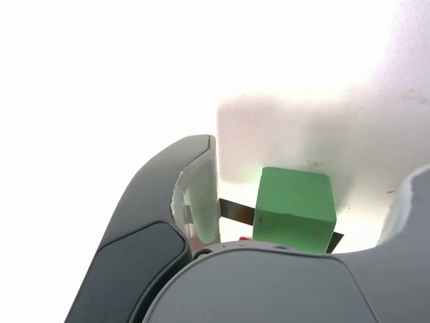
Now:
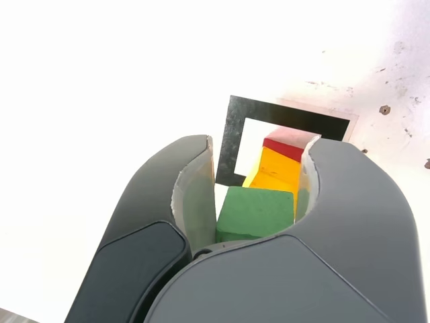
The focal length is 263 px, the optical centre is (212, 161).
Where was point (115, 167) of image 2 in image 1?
[74, 236]
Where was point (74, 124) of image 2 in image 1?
[20, 191]
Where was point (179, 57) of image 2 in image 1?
[131, 145]
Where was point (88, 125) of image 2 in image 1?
[36, 195]
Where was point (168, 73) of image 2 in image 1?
[120, 159]
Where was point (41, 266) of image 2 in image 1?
[13, 300]
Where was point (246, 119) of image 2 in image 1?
[218, 217]
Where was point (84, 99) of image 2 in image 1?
[26, 170]
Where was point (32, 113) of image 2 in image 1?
out of view
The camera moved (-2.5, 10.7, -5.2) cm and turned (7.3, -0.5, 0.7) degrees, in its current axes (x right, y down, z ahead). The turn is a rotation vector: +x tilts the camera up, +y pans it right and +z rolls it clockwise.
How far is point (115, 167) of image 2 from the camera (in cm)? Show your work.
In image 1: (74, 236)
Lens distortion: small
Corrected for the turn = (74, 236) rotated by (-7.3, 0.5, -0.7) degrees = (72, 275)
Disparity in y = 275 - 167 = 108 px
Pixels from centre = 275 - 161 = 114 px
Depth = (focal length * move down - pixels from centre * move ahead) / disparity = (263 * 10.7 - 114 * (-5.2)) / 108 = (2814.1 - (-592.8)) / 108 = 3406.9 / 108 = 31.5 cm
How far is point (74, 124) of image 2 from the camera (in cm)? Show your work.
In image 1: (20, 191)
Lens distortion: small
Corrected for the turn = (20, 191) rotated by (-7.3, 0.5, -0.7) degrees = (20, 228)
Disparity in y = 228 - 124 = 104 px
Pixels from centre = 228 - 161 = 67 px
Depth = (focal length * move down - pixels from centre * move ahead) / disparity = (263 * 10.7 - 67 * (-5.2)) / 104 = (2814.1 - (-348.4)) / 104 = 3162.5 / 104 = 30.4 cm
